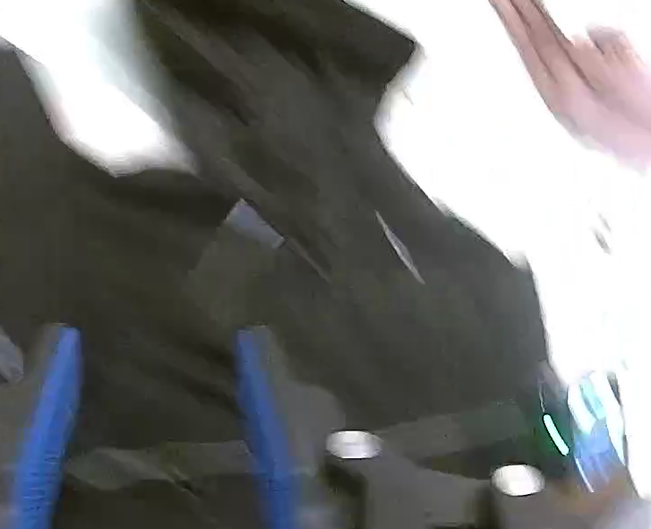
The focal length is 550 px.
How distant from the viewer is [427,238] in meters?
0.479

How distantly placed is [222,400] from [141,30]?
273 millimetres

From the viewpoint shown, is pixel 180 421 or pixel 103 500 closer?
pixel 103 500

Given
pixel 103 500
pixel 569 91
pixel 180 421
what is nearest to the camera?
pixel 103 500

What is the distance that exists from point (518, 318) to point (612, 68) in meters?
0.565

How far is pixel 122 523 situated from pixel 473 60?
78.6 cm

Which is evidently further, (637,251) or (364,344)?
(637,251)

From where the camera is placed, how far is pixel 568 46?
86.8cm

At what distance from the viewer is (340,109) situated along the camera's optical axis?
47.0 centimetres

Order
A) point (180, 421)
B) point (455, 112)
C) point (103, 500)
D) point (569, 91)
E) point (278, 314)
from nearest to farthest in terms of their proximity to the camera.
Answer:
point (103, 500) → point (180, 421) → point (278, 314) → point (455, 112) → point (569, 91)

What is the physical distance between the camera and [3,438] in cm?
7.4

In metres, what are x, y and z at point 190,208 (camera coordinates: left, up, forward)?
(0.087, 0.036, 0.347)

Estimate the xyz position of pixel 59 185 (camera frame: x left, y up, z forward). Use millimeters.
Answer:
(158, 46, 301)

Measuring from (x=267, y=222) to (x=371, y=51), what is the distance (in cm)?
21.0

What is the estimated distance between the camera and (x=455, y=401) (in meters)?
0.433

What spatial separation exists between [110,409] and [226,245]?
133 millimetres

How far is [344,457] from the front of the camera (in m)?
0.082

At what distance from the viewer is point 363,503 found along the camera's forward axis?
74 millimetres

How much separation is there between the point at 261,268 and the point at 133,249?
0.291 ft

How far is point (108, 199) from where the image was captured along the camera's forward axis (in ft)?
1.038

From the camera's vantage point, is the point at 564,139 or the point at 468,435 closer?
the point at 468,435

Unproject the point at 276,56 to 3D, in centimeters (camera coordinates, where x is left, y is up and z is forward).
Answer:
(3.7, 17.5, 44.6)

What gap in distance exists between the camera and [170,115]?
366 mm
